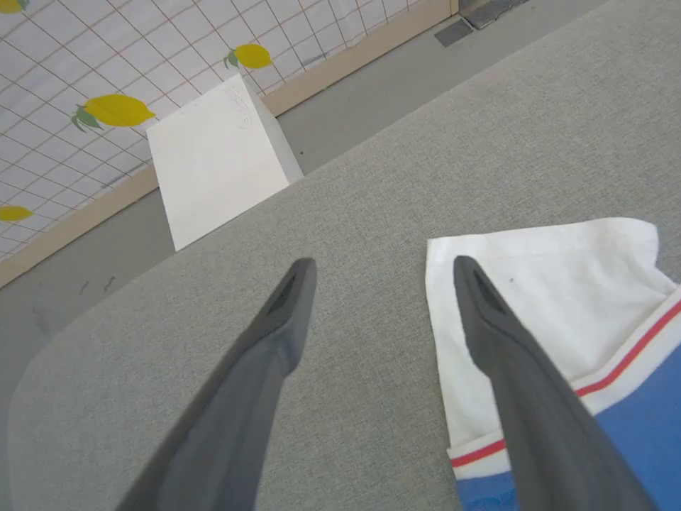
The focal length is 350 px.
the point at (574, 301) observed depth: 0.19m
nearer the camera, the point at (650, 368) or the point at (194, 149): the point at (650, 368)
further back: the point at (613, 411) or the point at (122, 303): the point at (122, 303)
depth reading for the point at (543, 194): 0.22m
